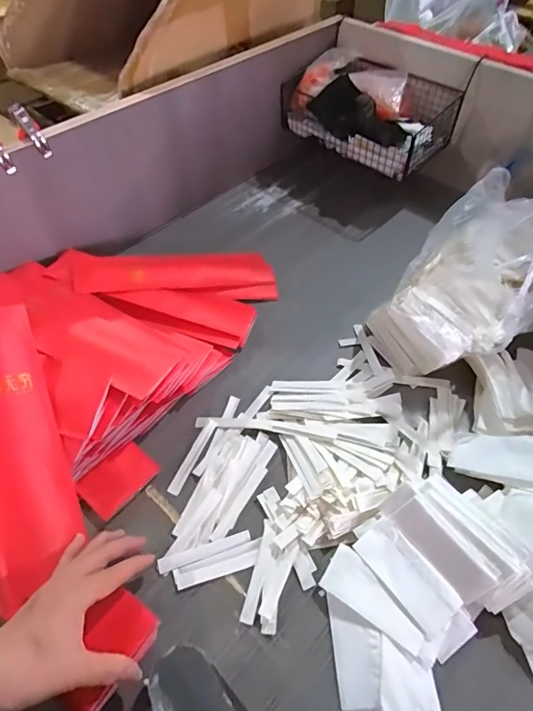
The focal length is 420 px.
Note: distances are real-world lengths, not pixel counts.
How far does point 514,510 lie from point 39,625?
42.2 cm

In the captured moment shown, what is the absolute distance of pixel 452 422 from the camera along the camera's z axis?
0.508 meters

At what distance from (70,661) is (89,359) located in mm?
275

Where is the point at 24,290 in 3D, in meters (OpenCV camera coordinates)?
(-0.301, -0.080, 0.528)

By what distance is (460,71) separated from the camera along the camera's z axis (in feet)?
2.185

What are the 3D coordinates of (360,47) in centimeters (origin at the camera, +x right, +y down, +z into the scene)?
(16.0, -52.3, 71.9)

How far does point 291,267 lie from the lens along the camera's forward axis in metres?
0.660

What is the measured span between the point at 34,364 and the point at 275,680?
376 millimetres

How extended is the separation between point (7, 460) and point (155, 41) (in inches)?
22.94

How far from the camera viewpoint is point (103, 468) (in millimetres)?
459

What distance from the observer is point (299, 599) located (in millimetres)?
403

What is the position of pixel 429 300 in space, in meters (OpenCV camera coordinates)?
(0.196, -0.067, 0.509)

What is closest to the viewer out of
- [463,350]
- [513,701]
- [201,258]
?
[513,701]

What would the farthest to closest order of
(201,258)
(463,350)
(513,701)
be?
(201,258) > (463,350) > (513,701)

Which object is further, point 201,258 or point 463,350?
point 201,258

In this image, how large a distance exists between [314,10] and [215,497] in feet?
2.806

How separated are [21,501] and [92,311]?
0.223 meters

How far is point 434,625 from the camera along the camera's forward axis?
1.236 feet

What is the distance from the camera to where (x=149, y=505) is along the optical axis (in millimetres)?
450

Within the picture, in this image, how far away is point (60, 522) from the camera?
420mm

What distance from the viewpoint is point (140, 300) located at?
1.859 ft

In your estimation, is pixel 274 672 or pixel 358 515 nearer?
pixel 274 672

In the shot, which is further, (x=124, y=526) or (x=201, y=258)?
(x=201, y=258)
